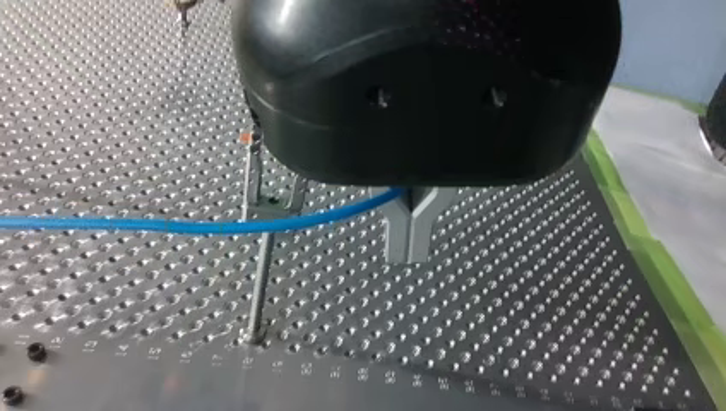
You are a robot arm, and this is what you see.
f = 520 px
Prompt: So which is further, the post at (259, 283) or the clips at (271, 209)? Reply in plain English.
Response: The post.

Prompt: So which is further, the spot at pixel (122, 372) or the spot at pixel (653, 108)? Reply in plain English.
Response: The spot at pixel (653, 108).

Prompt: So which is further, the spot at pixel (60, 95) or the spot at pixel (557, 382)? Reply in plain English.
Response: The spot at pixel (60, 95).

